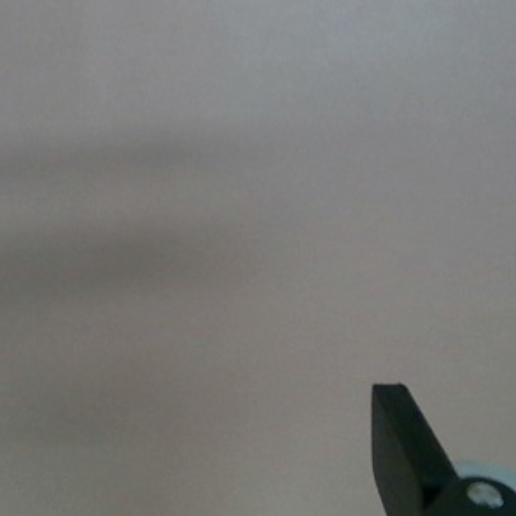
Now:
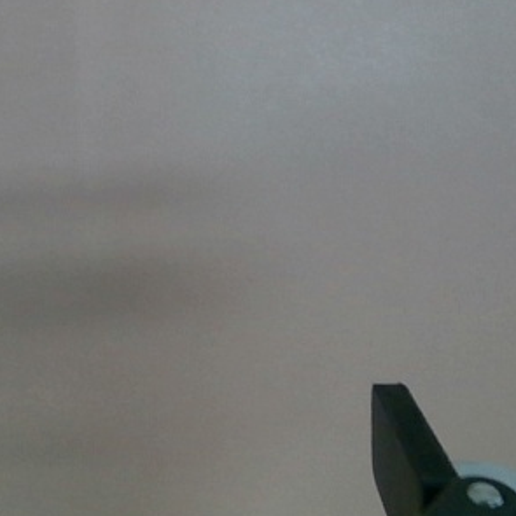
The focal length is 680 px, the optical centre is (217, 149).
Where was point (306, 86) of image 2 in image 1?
[319, 64]
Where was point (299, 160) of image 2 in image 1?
[313, 139]
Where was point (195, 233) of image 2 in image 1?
[208, 215]
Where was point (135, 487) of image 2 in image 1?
[154, 464]
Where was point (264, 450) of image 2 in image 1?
[282, 428]
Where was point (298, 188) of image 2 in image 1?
[312, 167]
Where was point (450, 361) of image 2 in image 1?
[468, 339]
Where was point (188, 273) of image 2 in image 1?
[202, 255]
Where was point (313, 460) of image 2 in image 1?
[331, 438]
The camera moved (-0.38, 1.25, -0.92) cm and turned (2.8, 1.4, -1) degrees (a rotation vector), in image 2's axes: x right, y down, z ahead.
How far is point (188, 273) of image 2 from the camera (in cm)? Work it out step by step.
In image 1: (202, 255)
Lens distortion: small
With the camera's turn undone = (202, 255) rotated by (-2.8, -1.4, 1) degrees = (183, 289)
Shift in y = 289 - 273 = 16 px
Pixels from centre = 289 - 149 = 140 px
Depth = (focal length * move down - pixels from centre * move ahead) / shift = (680 * 1.25 - 140 * (-0.92)) / 16 = (850 - (-128.8)) / 16 = 978.8 / 16 = 61.2 cm
